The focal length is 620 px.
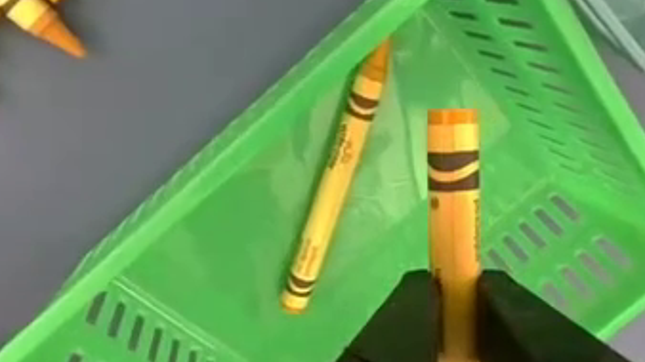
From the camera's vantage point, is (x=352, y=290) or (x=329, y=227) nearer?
(x=329, y=227)

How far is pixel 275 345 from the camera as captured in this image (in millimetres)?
215

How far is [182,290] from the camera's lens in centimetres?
19.9

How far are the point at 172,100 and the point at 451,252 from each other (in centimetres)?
10.5

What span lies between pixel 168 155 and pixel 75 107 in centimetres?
2.6

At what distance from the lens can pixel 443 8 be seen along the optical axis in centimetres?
17.0

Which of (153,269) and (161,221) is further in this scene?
(153,269)

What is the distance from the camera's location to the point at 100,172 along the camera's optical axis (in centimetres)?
18.2

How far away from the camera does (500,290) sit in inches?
3.63

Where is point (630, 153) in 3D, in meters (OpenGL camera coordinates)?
(0.075, 0.007, -0.143)

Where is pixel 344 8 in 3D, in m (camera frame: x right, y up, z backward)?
(0.007, 0.047, -0.173)

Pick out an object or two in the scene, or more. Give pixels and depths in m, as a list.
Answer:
- green basket (168, 313): 0.200 m
- yellow crayon (451, 246): 0.098 m

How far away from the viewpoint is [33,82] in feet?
0.56

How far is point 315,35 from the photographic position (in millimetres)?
175

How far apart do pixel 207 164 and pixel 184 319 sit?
0.09 meters

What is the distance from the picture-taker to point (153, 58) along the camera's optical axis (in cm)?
17.2

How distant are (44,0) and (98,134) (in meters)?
0.04

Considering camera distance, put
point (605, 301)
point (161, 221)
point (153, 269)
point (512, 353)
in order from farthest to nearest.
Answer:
point (153, 269), point (605, 301), point (161, 221), point (512, 353)
